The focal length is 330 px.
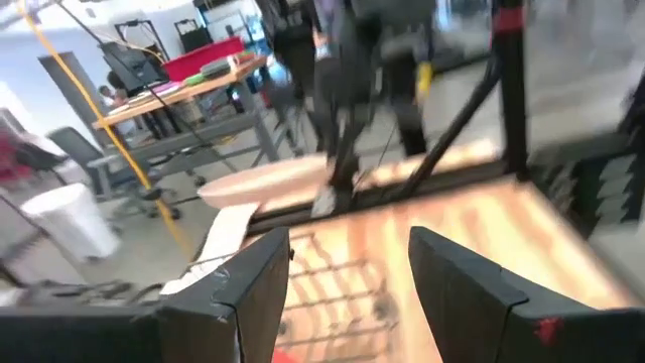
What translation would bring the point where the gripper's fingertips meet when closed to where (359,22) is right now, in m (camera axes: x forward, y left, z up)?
(0.237, -0.026, 0.192)

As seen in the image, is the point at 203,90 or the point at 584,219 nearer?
the point at 584,219

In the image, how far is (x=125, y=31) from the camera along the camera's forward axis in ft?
15.19

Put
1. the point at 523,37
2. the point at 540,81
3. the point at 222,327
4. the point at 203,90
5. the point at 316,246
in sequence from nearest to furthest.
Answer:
the point at 222,327 < the point at 523,37 < the point at 316,246 < the point at 203,90 < the point at 540,81

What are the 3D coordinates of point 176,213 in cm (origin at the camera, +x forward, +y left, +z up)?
(300.5, 136.9, -26.4)

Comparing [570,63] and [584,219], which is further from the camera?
[570,63]

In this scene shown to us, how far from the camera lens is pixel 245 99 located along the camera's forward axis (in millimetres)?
2305

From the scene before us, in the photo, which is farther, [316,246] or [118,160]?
[118,160]

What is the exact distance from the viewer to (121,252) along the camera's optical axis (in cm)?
279.1

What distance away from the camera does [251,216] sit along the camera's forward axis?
2.824 ft

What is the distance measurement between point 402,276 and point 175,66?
2.45 metres

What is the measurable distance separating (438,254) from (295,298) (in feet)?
1.77

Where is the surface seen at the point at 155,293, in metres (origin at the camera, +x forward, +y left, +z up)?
(2.102, 1.098, -0.708)

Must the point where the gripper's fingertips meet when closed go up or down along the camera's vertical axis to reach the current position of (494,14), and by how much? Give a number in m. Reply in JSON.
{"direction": "up", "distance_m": 0.295}

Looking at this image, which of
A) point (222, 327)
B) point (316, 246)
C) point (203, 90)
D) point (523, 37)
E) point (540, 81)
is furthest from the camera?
point (540, 81)

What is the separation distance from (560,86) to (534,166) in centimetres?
257.3

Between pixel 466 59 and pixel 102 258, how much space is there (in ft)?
10.31

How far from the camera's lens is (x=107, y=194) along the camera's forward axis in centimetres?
310.1

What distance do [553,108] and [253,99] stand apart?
86.13 inches

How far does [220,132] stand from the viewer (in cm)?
243.3

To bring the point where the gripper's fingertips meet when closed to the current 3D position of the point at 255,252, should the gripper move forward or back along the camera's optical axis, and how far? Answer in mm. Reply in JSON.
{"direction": "back", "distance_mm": 27}

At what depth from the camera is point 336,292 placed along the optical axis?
1.864ft

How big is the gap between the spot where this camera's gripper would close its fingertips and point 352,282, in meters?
0.49

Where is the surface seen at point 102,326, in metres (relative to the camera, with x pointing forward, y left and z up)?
(0.035, 0.024, -0.015)

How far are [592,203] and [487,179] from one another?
0.733ft

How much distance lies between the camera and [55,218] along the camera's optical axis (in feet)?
8.27

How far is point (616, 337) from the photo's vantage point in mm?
41
